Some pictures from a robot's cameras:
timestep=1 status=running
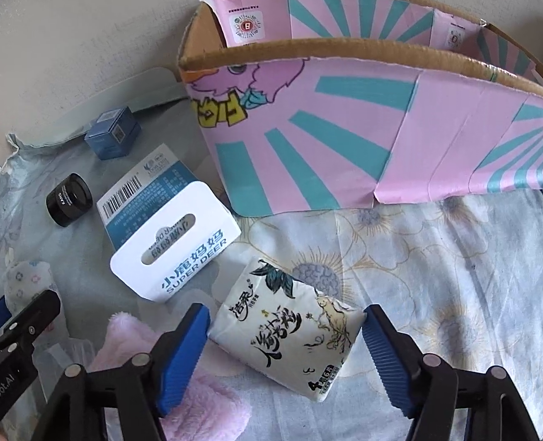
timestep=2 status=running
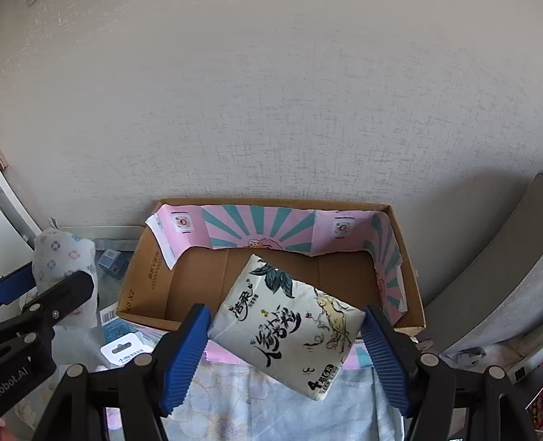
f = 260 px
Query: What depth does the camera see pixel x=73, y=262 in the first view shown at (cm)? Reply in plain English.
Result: It's roughly 16.6 cm from the lens.
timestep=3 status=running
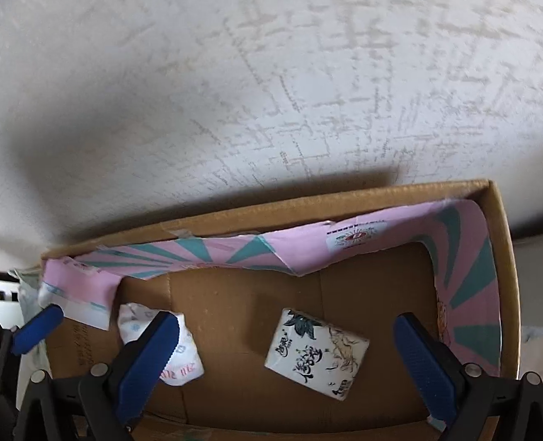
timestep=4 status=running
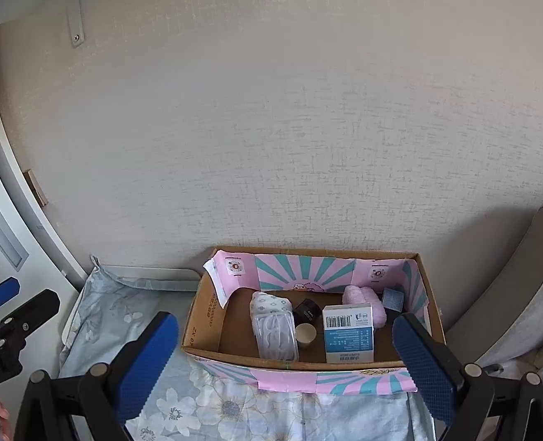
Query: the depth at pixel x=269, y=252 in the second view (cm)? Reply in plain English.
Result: 35.8 cm, roughly.
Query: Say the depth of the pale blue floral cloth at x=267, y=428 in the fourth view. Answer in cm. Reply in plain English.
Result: Looks like 24.8 cm.
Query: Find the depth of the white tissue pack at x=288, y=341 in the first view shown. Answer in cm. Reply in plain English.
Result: Approximately 9.9 cm.
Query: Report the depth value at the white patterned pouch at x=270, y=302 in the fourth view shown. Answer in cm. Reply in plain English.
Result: It's about 36.0 cm away.
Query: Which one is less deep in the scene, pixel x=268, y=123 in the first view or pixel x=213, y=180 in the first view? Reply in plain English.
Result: Pretty sure it's pixel x=268, y=123 in the first view.
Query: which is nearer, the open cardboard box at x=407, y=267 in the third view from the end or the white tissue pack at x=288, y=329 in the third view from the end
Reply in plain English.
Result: the white tissue pack
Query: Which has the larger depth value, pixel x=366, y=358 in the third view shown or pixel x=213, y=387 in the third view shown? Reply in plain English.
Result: Pixel x=213, y=387 in the third view shown is further away.
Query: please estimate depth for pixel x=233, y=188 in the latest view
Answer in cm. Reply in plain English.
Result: The depth is 32.9 cm.
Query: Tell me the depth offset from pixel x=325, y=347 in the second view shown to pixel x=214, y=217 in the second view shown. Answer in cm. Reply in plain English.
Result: Just about 21.5 cm.
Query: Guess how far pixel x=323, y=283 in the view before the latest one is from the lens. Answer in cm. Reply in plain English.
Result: Close to 19.7 cm.
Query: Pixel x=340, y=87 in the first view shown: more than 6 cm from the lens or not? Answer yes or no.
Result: yes
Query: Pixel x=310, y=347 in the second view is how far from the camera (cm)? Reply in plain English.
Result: The camera is 9.6 cm from pixel x=310, y=347 in the second view.
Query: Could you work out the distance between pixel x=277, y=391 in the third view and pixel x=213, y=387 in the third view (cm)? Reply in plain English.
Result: Looks like 6.3 cm.
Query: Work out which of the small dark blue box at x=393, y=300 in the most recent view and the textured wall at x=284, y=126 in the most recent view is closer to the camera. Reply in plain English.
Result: Should be the textured wall.
